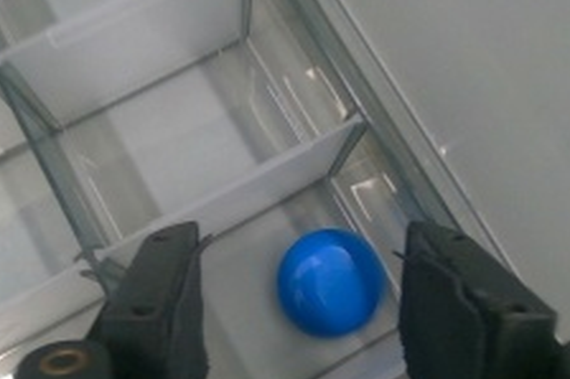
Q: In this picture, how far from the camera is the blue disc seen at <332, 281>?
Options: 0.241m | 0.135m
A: 0.135m
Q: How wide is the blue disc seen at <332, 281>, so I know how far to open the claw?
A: 0.026m.
